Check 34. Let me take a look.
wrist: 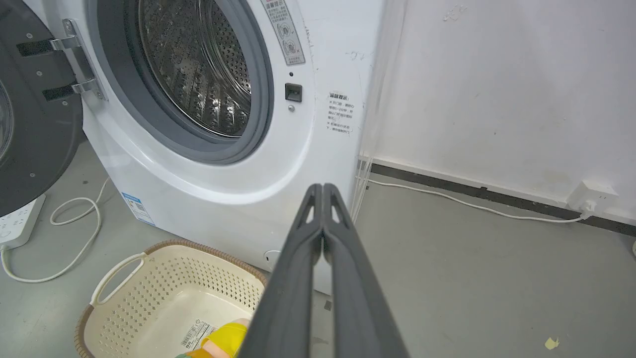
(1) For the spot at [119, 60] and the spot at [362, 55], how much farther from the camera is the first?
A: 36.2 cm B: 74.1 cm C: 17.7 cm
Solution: C: 17.7 cm
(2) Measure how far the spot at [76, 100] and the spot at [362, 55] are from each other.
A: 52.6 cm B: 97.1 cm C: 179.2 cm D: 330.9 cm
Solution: A: 52.6 cm
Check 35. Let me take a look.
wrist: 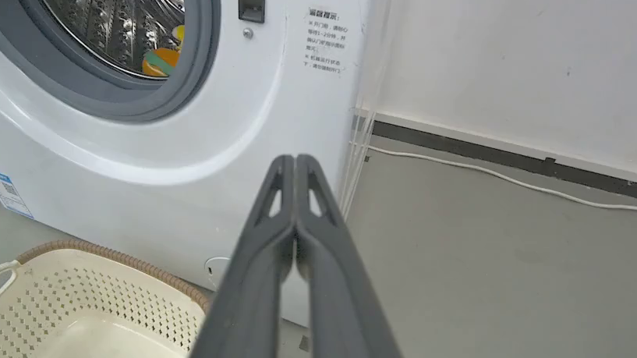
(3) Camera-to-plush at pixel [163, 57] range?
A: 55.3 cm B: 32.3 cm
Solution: A: 55.3 cm
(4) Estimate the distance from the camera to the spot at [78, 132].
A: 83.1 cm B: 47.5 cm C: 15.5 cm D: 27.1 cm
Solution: B: 47.5 cm
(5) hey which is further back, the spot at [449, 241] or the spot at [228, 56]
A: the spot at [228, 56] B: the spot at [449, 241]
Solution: B: the spot at [449, 241]
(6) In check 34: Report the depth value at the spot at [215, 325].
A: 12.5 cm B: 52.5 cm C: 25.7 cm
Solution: B: 52.5 cm
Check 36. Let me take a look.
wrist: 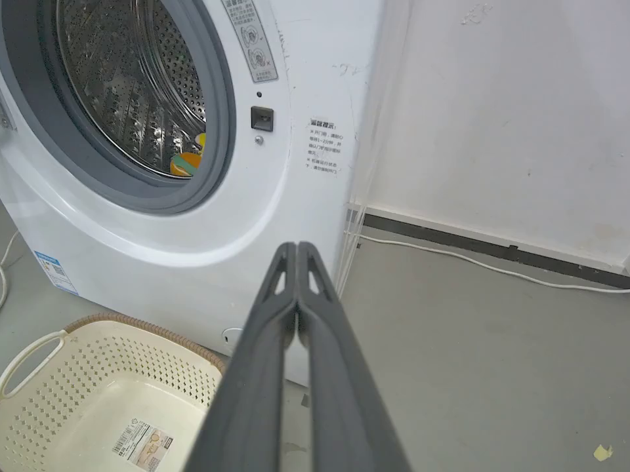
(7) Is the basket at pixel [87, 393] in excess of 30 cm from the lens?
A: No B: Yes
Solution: B: Yes
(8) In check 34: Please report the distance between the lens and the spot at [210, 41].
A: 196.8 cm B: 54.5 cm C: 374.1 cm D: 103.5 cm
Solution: B: 54.5 cm
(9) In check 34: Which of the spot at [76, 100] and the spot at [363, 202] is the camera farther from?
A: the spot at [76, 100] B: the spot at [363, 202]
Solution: B: the spot at [363, 202]
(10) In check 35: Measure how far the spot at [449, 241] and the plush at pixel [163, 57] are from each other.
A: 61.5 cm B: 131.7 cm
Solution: A: 61.5 cm
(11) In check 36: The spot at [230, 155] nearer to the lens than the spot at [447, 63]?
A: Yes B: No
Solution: A: Yes
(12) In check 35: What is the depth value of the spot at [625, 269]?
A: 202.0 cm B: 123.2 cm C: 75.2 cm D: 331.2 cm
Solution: C: 75.2 cm
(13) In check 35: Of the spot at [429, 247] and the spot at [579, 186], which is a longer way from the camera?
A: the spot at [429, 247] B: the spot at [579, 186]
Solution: B: the spot at [579, 186]
